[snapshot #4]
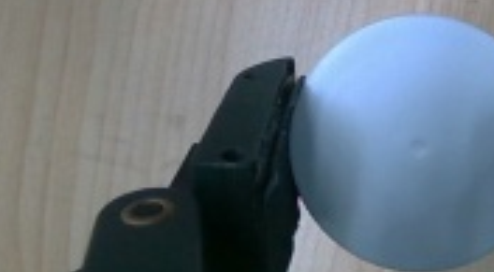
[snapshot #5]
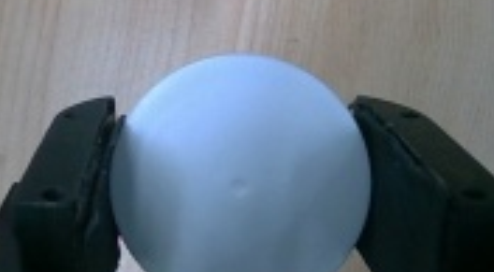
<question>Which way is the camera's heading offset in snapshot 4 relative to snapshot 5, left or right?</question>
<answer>Left</answer>
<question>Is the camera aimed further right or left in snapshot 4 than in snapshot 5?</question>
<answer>Left</answer>
